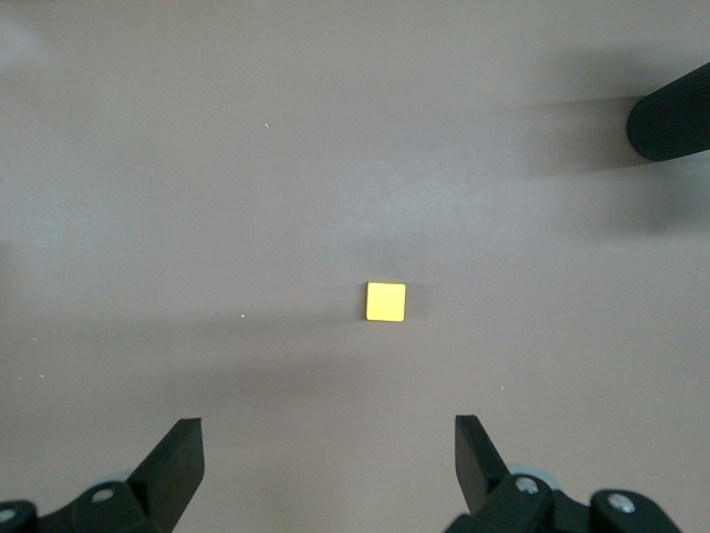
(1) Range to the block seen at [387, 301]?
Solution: 57 cm or so.
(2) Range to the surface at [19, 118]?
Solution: 61 cm or so.
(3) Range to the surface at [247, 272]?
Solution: 62 cm or so.
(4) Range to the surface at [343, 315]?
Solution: 62 cm or so.
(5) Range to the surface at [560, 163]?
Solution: 60 cm or so.
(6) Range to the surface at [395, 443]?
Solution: 62 cm or so.
